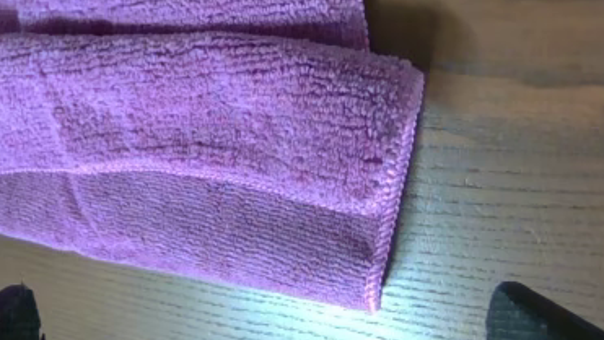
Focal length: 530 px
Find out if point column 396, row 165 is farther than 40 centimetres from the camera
nope
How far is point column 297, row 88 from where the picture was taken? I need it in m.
Roughly 0.165 metres from the viewpoint.
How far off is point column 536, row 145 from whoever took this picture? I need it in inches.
Roughly 6.8 inches from the viewpoint.
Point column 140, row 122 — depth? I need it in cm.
Approximately 19.2 centimetres.
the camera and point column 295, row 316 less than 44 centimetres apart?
yep
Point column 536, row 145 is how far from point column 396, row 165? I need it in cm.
My estimate is 4.7 centimetres.
